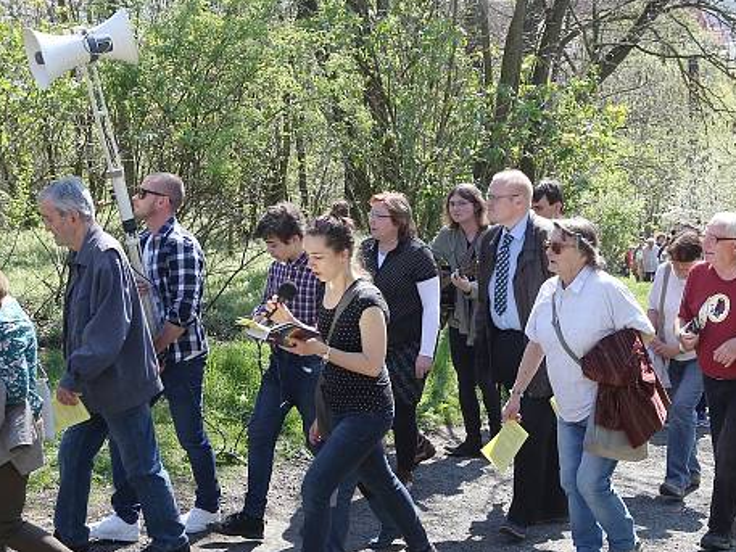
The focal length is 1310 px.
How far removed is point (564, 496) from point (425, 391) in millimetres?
3672

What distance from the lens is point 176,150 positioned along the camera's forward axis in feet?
38.4

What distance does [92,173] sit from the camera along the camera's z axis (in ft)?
39.3

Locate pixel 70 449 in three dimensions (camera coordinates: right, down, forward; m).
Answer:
(-1.53, 0.90, 6.88)

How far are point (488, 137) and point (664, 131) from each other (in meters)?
26.2

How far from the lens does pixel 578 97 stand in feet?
56.3

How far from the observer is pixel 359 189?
14.2 metres

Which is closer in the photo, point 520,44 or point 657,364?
point 657,364

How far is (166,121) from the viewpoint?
37.9ft

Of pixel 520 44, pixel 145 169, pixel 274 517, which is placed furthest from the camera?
pixel 520 44

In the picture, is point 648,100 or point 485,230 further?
point 648,100

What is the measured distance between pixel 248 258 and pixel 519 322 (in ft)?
19.2

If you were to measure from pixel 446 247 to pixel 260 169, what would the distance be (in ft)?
12.3

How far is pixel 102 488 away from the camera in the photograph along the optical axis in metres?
8.42

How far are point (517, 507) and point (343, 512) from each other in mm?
1210

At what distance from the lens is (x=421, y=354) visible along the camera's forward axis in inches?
302

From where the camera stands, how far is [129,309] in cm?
639

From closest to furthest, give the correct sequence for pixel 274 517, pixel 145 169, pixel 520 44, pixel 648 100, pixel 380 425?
pixel 380 425, pixel 274 517, pixel 145 169, pixel 520 44, pixel 648 100

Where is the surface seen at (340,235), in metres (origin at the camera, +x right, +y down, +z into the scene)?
(-0.12, -0.19, 6.09)

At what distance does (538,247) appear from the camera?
7782 mm

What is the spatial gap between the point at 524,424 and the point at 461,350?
190 centimetres

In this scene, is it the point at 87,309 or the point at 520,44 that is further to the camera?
the point at 520,44

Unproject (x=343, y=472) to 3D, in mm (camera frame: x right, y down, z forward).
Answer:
(-112, 914, 6113)
